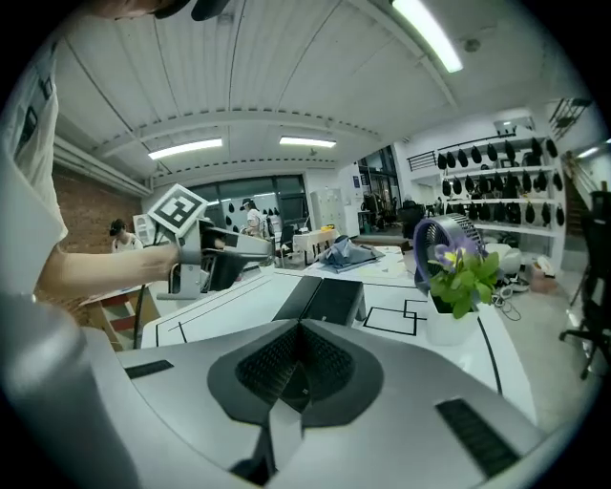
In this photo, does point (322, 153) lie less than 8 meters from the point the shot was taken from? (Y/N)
Y
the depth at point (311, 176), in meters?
Approx. 4.24 meters
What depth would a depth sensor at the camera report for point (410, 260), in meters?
Approx. 2.37 meters
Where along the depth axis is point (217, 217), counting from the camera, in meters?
Approx. 3.59 meters
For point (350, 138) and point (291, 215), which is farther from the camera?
Point (291, 215)
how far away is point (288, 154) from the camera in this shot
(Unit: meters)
Approx. 3.55 meters
